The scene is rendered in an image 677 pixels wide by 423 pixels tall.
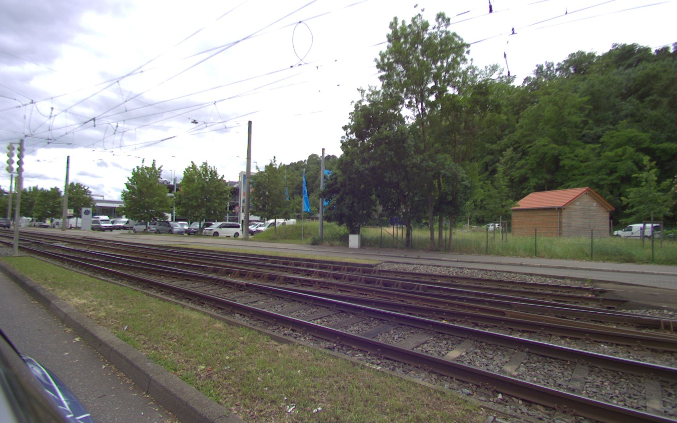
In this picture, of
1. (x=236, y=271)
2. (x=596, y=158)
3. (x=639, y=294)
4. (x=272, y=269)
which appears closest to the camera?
(x=639, y=294)

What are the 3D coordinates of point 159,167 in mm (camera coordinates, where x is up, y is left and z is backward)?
(5653, 23517, -47567)

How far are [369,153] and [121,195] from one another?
37.5 m

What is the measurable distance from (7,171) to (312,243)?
18.9 metres

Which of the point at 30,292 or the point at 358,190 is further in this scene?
the point at 358,190

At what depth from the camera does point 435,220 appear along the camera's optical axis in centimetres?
2389

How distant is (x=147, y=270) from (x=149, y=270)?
2.65 feet

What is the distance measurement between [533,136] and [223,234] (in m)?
45.4

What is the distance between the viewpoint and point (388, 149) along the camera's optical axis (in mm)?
19670

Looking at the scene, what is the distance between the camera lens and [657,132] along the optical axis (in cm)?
4237

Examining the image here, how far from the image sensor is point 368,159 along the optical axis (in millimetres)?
21587

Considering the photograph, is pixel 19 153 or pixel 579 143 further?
pixel 579 143

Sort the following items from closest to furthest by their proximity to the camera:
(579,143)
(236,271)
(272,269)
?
(236,271) → (272,269) → (579,143)

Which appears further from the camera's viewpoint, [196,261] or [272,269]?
[196,261]

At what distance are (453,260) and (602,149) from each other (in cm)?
4485

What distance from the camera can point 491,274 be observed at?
37.6ft

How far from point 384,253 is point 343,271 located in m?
10.7

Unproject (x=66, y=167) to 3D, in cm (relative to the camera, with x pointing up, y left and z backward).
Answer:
(623, 4028, -5322)

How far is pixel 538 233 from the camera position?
1294 inches

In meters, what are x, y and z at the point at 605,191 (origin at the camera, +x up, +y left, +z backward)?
(2.24, -32.87, -42.43)

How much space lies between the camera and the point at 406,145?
22107mm

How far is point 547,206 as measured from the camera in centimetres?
3198

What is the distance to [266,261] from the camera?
16.0 m
